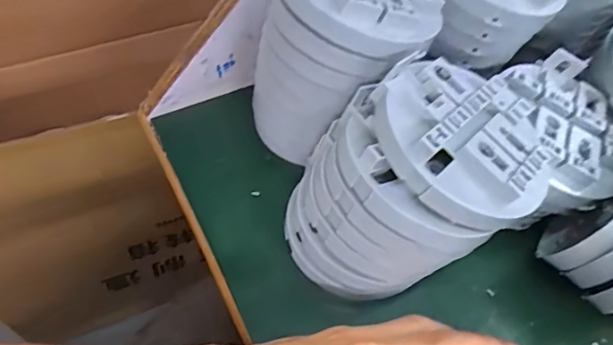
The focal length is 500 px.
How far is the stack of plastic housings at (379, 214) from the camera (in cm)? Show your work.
Edge pixels: (397, 66), (397, 295)
Real size ≈ 14.2 cm
Size in pixels = 295 - 66 = 229 px
Distance = focal length · real size / size in pixels = 500 · 14.2 / 229 = 31.0 cm
